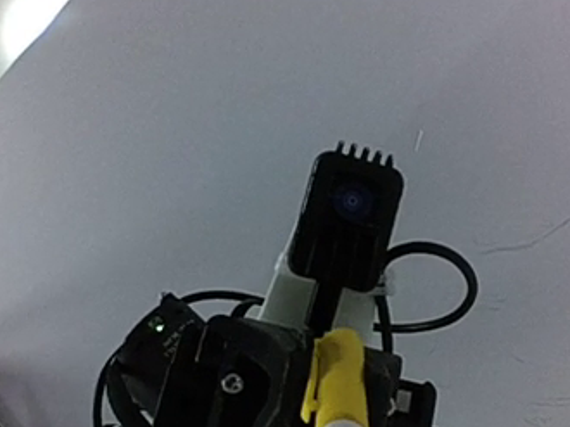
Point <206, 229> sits 0.744m from the camera.
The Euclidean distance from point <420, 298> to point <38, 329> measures 0.510m.
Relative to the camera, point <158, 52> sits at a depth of 0.780m.
